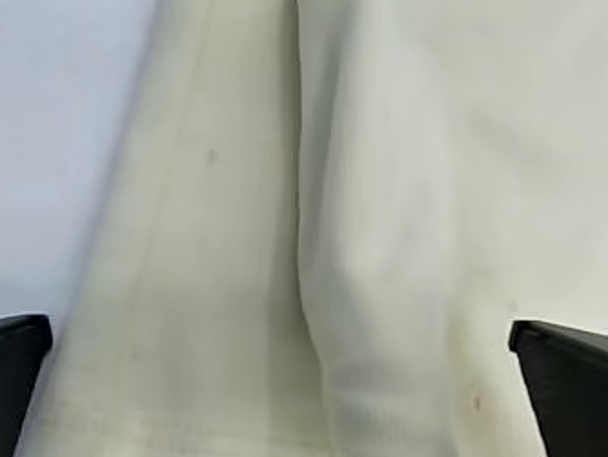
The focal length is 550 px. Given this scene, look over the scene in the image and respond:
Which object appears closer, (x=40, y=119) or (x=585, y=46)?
(x=40, y=119)

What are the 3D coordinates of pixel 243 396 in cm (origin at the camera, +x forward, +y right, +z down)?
(10.0, -1.1, 3.1)

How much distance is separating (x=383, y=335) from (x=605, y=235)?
0.229 ft

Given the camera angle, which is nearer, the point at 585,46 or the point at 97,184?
the point at 97,184

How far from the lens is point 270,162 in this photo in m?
0.11

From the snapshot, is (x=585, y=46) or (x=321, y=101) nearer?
(x=321, y=101)

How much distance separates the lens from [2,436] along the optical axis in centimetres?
8.0

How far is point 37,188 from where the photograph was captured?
4.12 inches

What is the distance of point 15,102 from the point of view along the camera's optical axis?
0.351ft

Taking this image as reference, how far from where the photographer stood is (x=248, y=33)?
11.7cm

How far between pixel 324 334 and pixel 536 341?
0.115 ft

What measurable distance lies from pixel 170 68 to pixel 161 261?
39mm

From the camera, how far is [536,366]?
9.0 centimetres

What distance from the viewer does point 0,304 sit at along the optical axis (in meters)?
0.10

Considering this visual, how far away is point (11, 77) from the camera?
0.353 feet

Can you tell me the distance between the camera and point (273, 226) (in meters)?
0.11

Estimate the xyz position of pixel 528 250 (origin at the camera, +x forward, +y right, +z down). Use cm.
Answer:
(12.2, 4.9, 0.5)

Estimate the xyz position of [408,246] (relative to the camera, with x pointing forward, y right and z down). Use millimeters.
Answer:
(104, 20, 4)

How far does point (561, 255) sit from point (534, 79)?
4.2 cm

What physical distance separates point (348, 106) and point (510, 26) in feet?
0.18

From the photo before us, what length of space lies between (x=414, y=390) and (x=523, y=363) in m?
0.02
